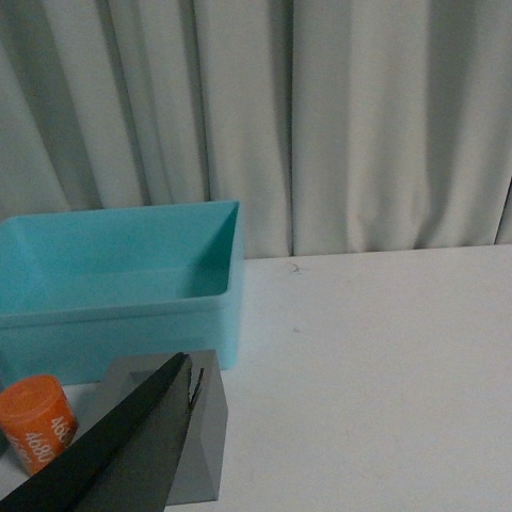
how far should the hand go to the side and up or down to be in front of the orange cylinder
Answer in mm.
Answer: 218 mm left, 186 mm down.
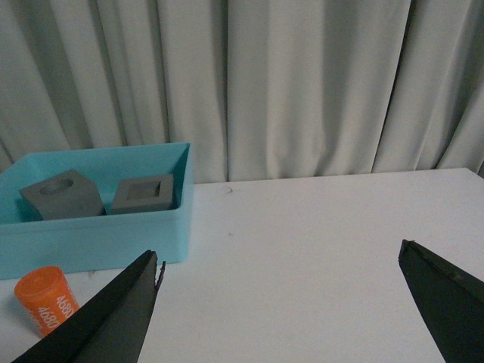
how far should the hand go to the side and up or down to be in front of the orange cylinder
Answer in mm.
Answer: 219 mm left, 185 mm down.
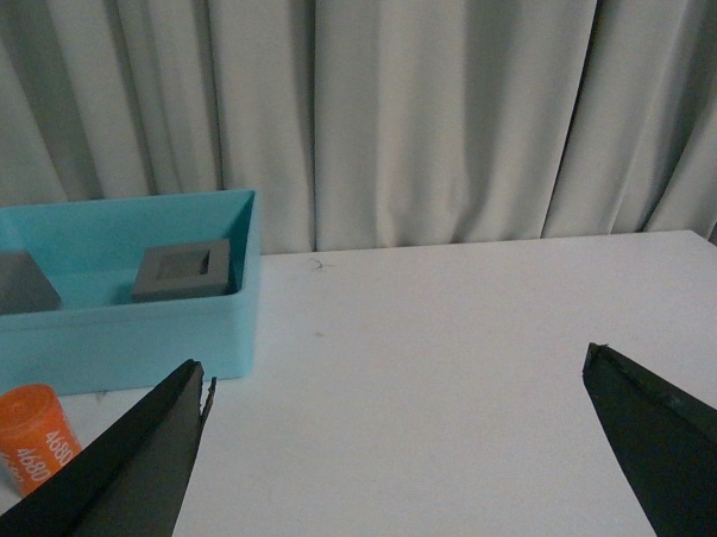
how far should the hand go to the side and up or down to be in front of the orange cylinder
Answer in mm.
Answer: 217 mm left, 187 mm down.
